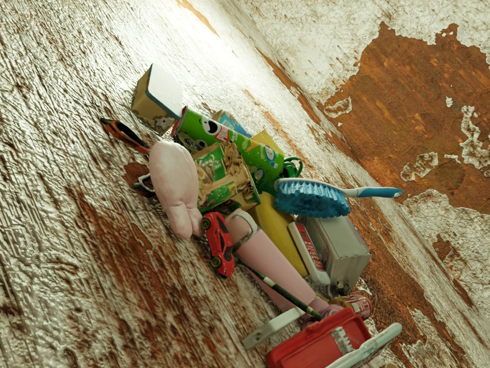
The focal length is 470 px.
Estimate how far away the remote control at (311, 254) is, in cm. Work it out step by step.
Edges: (293, 221), (323, 286)
Physical size across the line of sight ≈ 14.1 cm
Size in the image = √((323 − 293)² + (286 − 221)²) = 72 px
Distance = focal length × physical size ÷ size in the image = 470 × 14.1 ÷ 72 = 92.0 cm
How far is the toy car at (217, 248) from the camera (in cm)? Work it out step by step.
Edges: (210, 212), (228, 277)
Physical size across the line of sight ≈ 10.7 cm
Size in the image = √((228 − 210)² + (277 − 212)²) = 67 px
Distance = focal length × physical size ÷ size in the image = 470 × 10.7 ÷ 67 = 75.1 cm
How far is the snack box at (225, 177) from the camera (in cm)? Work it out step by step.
Edges: (225, 141), (225, 214)
Physical size across the line of sight ≈ 13.1 cm
Size in the image = 214 − 141 = 73 px
Distance = focal length × physical size ÷ size in the image = 470 × 13.1 ÷ 73 = 84.3 cm
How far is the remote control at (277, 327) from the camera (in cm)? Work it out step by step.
Edges: (243, 346), (299, 308)
Physical size across the line of sight ≈ 10.1 cm
Size in the image = √((299 − 243)² + (346 − 308)²) = 68 px
Distance = focal length × physical size ÷ size in the image = 470 × 10.1 ÷ 68 = 69.8 cm
